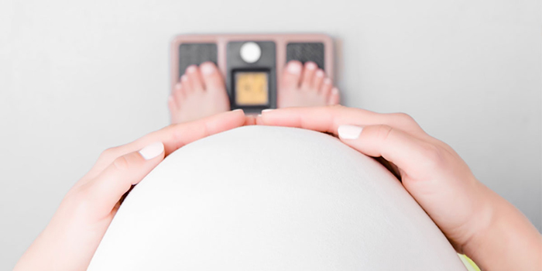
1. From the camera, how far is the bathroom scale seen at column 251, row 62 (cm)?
Roughly 92.8 cm
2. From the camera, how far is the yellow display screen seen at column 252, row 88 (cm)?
Roughly 93.5 cm
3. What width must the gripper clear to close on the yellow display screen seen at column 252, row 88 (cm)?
Roughly 6.5 cm
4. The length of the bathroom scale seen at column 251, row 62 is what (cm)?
Roughly 27.8 cm
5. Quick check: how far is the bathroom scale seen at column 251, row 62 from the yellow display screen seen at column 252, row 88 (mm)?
Roughly 45 mm
